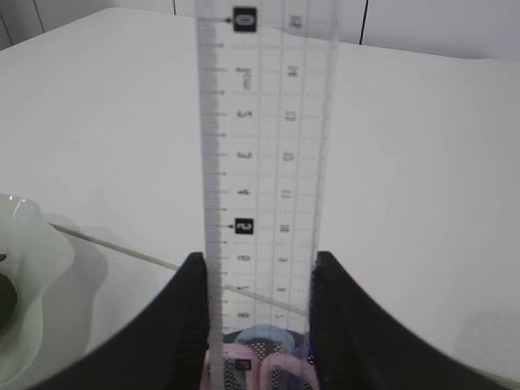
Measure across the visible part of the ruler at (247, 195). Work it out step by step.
Real size ~ 2.9 cm
Opposite edges: (204, 195), (320, 195)
Apparent size = 320 - 204 = 116 px
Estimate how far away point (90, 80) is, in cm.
61.7
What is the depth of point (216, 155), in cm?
9.6
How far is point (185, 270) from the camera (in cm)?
10.2
